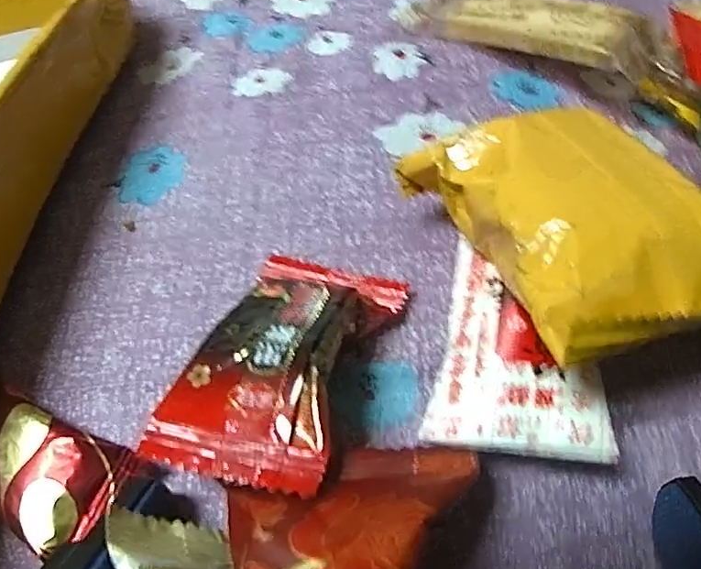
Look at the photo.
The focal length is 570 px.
1. Work out how far pixel (236, 66) is from the camera's viewpoint. Report lengths in mm. Roughly is fine. Format: JSON
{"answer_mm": 200}
2. I'm trying to tell which is farther from the camera, pixel (257, 269) or pixel (191, 128). Format: JSON
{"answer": "pixel (191, 128)"}
3. If I drew a straight line from pixel (273, 195) to pixel (634, 146), how long would it be (mm)? Roughly is fine. Format: JSON
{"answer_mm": 97}
4. Tell me how far into the scene pixel (636, 396) sits, measured from the camera. Report lengths in mm. Roughly is fine. Format: JSON
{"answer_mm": 115}
